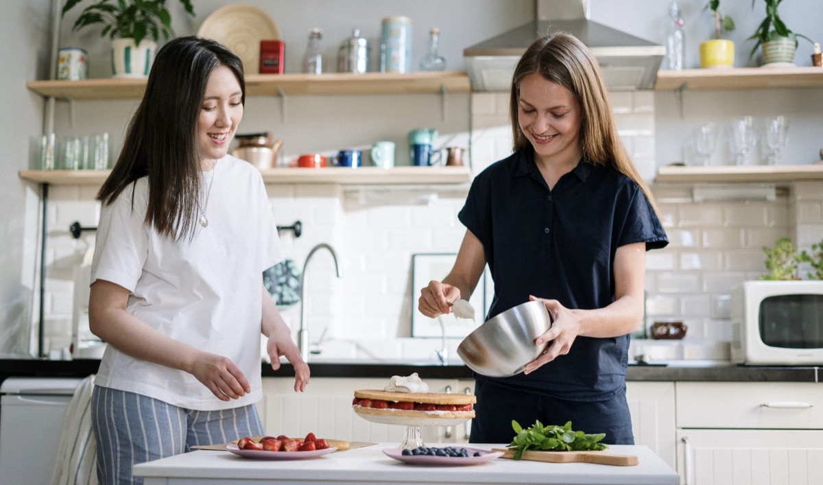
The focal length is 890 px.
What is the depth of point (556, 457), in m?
1.345
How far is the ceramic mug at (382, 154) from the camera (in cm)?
379.7
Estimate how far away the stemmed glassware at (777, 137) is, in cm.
362.7
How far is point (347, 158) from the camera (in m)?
3.783
